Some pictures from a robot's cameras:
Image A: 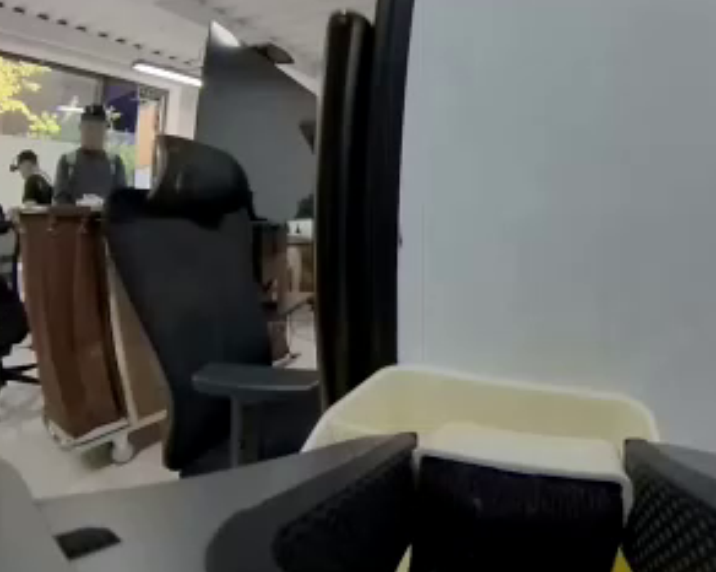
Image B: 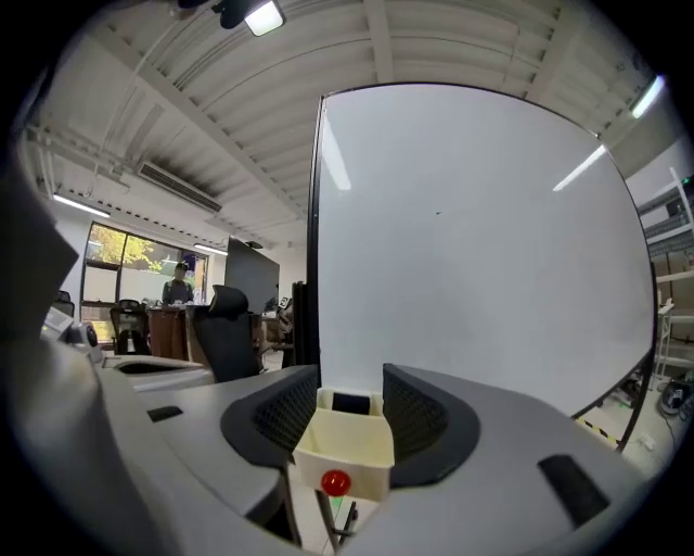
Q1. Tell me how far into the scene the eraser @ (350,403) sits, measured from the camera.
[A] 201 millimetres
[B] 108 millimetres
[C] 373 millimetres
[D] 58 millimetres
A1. A

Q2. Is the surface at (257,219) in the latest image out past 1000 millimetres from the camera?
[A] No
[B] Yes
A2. B

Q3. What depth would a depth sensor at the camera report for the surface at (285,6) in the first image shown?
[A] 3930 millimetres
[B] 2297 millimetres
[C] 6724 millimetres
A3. B

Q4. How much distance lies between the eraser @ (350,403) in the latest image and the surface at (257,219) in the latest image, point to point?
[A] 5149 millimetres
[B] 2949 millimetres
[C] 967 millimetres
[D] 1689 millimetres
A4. B

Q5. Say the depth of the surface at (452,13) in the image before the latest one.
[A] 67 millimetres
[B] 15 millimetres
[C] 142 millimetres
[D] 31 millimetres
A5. C

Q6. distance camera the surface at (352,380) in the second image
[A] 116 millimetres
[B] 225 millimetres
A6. B

